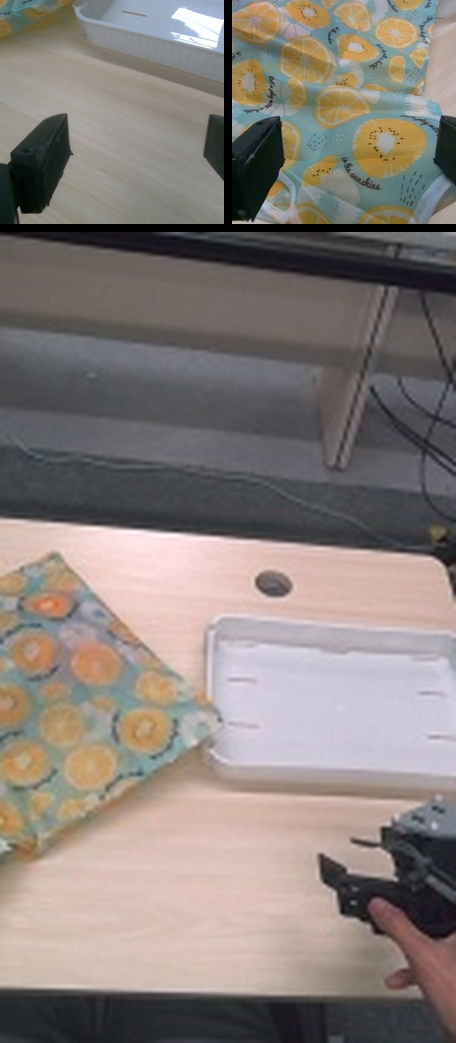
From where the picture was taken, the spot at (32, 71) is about 232mm away.
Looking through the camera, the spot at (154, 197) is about 151mm away.
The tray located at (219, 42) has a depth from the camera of 218mm.
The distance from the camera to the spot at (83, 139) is 182mm.
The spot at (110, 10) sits 263mm from the camera.
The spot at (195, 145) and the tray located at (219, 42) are 126mm apart.
